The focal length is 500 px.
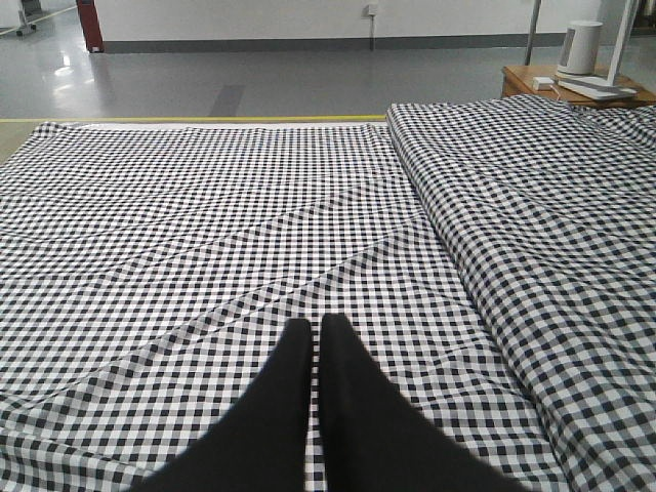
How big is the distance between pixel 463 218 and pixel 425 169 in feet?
0.635

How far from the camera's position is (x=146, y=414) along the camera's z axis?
594 millimetres

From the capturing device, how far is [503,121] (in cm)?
128.3

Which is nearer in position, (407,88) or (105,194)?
(105,194)

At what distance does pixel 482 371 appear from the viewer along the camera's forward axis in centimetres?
62.8

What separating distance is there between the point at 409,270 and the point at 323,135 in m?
0.599

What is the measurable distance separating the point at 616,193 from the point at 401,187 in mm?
389

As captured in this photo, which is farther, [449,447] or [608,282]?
[608,282]

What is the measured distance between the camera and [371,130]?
146.3cm

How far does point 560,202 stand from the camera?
910 mm

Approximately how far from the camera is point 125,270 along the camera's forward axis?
0.836 m

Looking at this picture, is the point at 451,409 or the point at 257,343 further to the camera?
the point at 257,343

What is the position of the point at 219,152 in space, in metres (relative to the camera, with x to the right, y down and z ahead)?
(-0.235, -0.181, 1.233)

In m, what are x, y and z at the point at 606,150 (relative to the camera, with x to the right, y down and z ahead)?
(0.623, -0.165, 1.096)

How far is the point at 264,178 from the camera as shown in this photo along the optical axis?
1098 mm

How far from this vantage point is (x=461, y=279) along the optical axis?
0.785 m

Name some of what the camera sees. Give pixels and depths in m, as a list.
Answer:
- white cylinder (583, 46): 1.858 m
- gingham bed (206, 227): 0.939 m

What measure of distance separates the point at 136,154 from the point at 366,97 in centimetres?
253.2
